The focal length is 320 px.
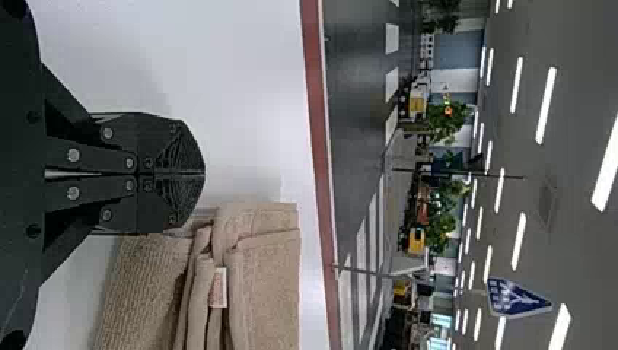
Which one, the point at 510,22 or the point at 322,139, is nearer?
the point at 322,139

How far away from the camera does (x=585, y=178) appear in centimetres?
377.3

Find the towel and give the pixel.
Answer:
(266, 292)

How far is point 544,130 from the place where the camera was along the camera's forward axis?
5299 millimetres

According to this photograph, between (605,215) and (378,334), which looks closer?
(605,215)

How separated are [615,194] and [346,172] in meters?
2.724

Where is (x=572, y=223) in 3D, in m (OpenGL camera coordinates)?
(3.393, -0.648, -4.031)

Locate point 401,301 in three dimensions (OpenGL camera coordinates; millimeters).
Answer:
(2530, -3494, -8611)

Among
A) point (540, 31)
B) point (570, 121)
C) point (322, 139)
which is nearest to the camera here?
point (322, 139)

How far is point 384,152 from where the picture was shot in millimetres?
6571

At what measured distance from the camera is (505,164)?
26.213 ft

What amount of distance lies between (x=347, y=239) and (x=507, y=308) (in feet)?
6.222

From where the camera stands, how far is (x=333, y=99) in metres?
3.281

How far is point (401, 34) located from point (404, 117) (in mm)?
2091

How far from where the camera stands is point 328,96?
313.8 centimetres

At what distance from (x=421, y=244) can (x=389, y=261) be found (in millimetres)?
1468

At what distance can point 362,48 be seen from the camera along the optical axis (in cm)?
428.0

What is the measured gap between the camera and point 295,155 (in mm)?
437
